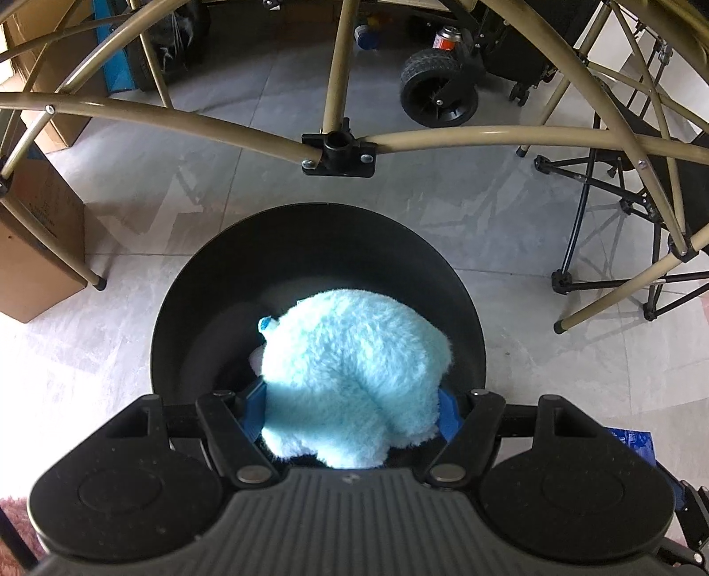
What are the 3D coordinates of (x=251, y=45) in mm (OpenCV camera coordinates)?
(-302, -749, 746)

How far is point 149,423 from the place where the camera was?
0.247 feet

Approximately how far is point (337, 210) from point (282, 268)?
0.201 feet

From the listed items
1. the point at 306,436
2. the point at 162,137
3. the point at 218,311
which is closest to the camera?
the point at 306,436

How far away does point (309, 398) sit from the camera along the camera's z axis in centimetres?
11.7

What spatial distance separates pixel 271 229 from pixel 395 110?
23.21 inches

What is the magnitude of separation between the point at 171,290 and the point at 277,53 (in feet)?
2.843

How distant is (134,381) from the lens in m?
0.419

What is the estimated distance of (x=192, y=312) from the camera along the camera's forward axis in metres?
0.211

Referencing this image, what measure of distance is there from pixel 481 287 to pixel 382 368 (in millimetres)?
455

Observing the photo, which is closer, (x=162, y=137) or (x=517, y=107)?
(x=162, y=137)

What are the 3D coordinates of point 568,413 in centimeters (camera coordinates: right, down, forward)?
(6.6, 3.6, 8.0)

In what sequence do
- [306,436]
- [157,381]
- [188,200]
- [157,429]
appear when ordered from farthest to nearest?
[188,200] > [157,381] > [306,436] > [157,429]

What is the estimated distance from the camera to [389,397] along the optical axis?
118 mm

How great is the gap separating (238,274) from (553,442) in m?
0.222

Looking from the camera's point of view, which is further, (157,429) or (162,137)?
(162,137)

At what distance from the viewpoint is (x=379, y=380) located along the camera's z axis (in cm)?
12.0

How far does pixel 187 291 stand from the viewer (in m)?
0.207

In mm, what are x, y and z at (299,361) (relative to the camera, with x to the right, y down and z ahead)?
(-20, 25, 123)

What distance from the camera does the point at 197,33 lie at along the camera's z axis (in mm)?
466

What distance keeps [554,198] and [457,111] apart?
289 millimetres

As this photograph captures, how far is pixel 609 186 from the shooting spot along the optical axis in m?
0.394

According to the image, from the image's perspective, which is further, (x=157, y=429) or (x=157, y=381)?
(x=157, y=381)
